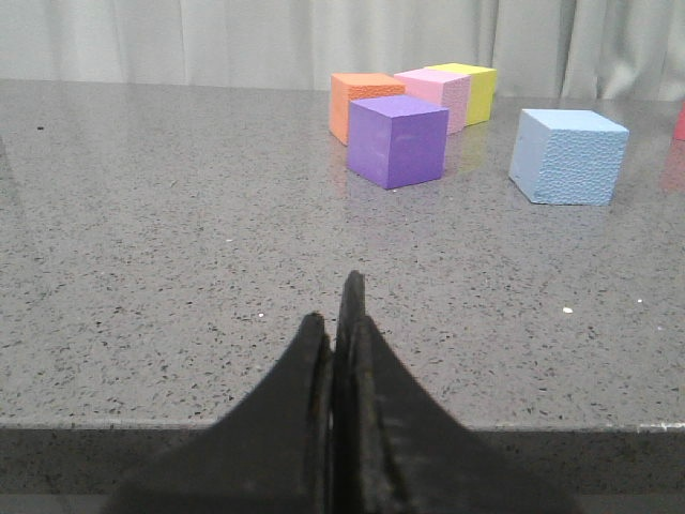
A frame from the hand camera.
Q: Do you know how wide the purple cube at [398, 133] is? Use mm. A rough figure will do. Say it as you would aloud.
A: eighty-one millimetres
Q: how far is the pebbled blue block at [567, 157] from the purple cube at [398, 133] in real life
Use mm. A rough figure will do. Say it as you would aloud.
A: one hundred twenty-six millimetres
